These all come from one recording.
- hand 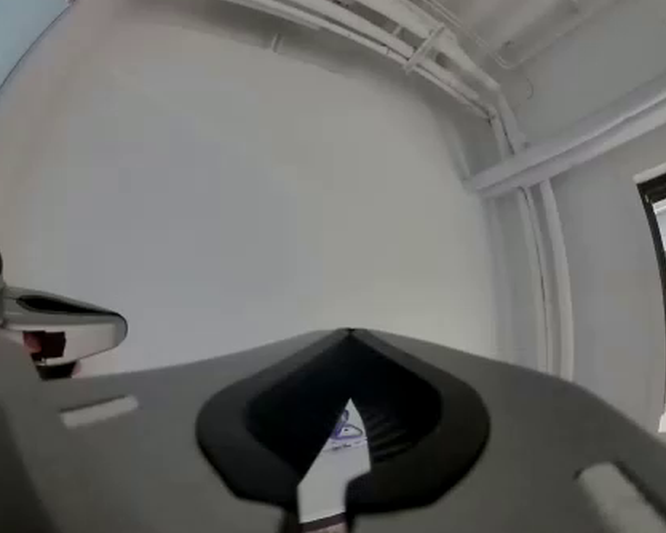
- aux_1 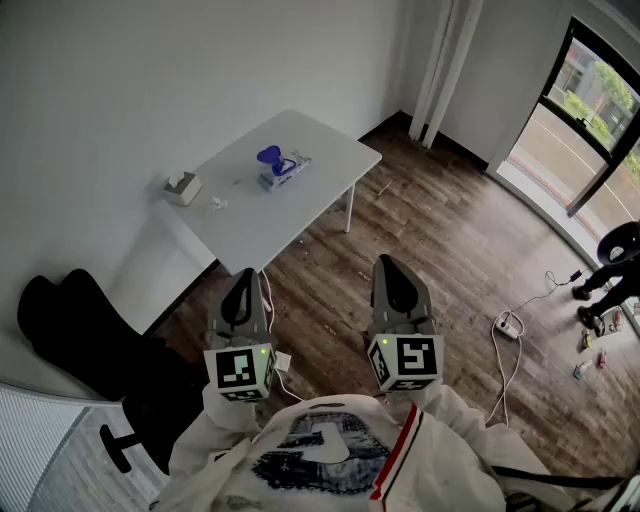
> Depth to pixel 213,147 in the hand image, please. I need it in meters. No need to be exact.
0.9 m
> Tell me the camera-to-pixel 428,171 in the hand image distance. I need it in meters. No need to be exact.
1.5 m
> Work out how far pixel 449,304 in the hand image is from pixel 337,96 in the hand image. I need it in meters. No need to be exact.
1.5 m
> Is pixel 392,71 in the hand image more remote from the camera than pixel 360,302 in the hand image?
Yes
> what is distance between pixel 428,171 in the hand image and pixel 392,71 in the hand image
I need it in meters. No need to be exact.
0.9 m
